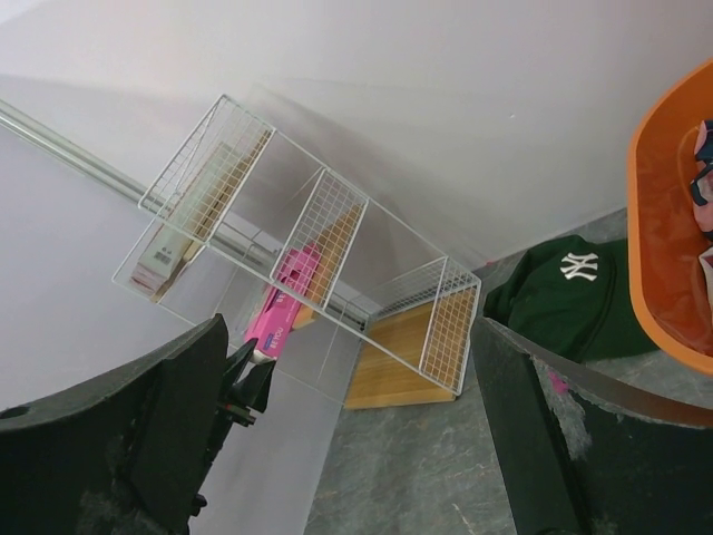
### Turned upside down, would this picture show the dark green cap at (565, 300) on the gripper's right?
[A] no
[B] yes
[A]

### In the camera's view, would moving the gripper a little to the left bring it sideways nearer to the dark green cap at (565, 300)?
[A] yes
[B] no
[B]

